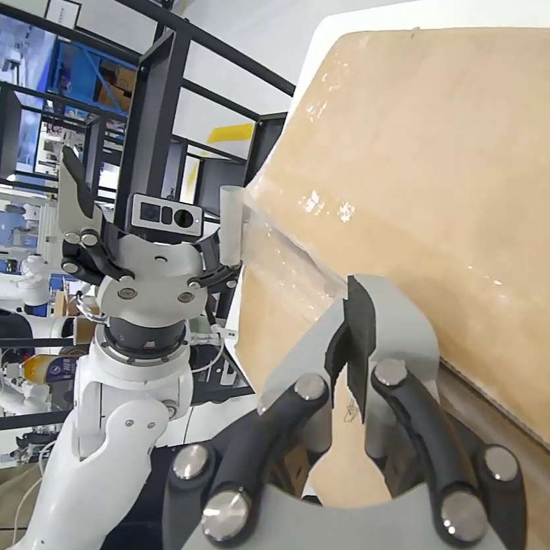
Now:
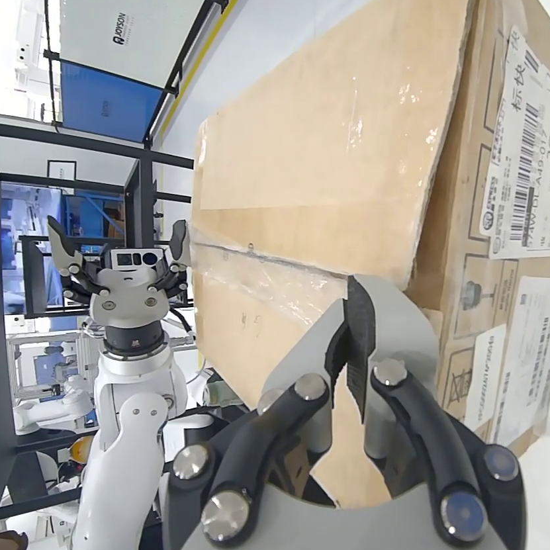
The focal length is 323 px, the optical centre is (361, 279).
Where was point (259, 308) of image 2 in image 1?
hidden
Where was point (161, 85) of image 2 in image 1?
out of view
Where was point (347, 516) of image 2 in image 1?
on the gripper
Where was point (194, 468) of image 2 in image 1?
on the gripper
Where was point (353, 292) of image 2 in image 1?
on the gripper
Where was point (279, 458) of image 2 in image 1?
on the gripper
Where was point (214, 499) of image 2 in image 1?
on the gripper
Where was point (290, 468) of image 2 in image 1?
on the gripper
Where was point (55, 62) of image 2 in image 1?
out of view
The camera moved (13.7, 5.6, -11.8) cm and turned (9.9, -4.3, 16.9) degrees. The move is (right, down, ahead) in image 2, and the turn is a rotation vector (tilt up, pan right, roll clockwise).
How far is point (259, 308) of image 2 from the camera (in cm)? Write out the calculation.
Match in image 1: hidden, so can't triangulate
Estimated depth ≈ 21.6 cm
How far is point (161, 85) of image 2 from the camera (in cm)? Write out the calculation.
Match in image 1: out of view, so can't triangulate
Estimated depth ≈ 261.6 cm
